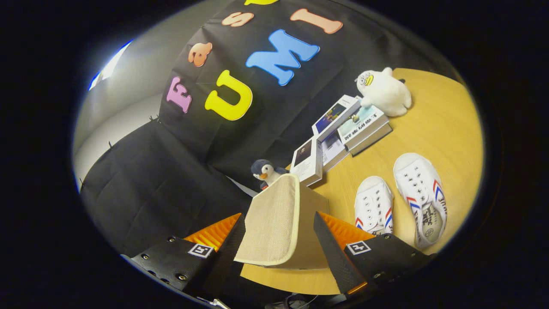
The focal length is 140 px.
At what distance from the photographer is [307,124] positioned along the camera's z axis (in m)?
0.834

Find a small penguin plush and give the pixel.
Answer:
[265, 171]

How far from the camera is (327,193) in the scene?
0.434m

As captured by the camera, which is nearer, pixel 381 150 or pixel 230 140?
pixel 381 150

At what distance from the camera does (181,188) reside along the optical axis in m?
0.885

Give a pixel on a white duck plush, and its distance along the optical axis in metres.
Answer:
[384, 92], 0.277 metres

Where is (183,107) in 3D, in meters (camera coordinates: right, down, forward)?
(-0.767, -0.489, 0.869)

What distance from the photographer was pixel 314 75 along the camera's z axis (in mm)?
631

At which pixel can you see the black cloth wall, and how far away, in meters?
(180, 171), 0.946 meters

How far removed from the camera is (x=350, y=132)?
0.399 m

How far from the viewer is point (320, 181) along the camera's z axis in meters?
0.510

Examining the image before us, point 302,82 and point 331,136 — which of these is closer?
point 331,136

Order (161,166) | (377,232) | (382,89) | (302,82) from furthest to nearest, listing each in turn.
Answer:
1. (161,166)
2. (302,82)
3. (382,89)
4. (377,232)

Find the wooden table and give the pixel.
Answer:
(441, 124)

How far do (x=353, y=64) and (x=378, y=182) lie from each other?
75.9cm

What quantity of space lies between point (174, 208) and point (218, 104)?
91.2 centimetres

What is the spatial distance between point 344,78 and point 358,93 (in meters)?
0.126

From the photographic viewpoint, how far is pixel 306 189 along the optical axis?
0.356 m

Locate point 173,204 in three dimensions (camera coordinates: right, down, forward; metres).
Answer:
(-0.769, 0.375, 0.775)

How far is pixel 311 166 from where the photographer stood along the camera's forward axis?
0.493 meters

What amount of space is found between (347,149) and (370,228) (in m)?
0.308
